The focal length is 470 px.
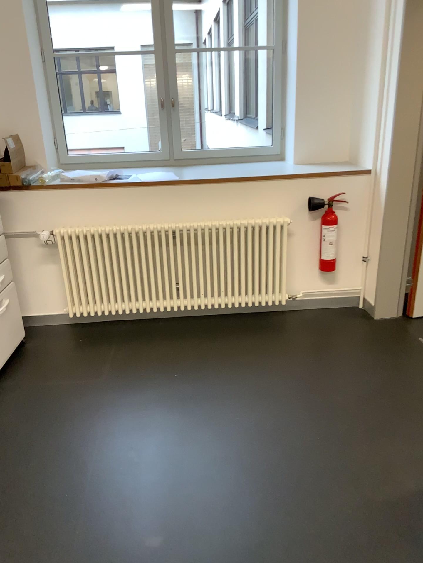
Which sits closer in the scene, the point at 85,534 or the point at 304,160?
the point at 85,534

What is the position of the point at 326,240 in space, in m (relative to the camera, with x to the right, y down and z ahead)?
(0.78, -0.24, 3.17)

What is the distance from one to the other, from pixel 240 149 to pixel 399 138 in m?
1.27

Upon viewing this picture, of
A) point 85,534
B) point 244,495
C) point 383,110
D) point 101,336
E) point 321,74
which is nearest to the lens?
point 85,534

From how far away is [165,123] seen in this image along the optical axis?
3566mm

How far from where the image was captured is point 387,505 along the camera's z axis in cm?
174

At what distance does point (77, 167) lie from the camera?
11.8ft

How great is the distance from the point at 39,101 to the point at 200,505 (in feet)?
9.48

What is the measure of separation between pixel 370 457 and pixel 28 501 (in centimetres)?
139

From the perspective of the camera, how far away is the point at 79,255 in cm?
297

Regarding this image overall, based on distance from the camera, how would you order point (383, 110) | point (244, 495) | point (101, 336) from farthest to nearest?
point (101, 336) > point (383, 110) > point (244, 495)

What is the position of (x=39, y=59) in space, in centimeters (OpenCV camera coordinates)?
(-121, -154, 331)

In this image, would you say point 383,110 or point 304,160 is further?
point 304,160

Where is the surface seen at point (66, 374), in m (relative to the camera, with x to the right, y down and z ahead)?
(-0.82, 0.56, 2.65)

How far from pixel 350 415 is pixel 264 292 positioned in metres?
1.17

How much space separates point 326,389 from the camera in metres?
2.44

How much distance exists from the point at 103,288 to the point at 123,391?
32.4 inches

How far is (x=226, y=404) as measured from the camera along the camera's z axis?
2.35 meters

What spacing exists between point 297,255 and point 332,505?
5.86 feet

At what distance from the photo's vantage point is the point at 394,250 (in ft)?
9.75

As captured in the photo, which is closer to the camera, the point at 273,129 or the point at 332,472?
the point at 332,472

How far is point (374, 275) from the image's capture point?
308cm

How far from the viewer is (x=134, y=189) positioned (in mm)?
2984
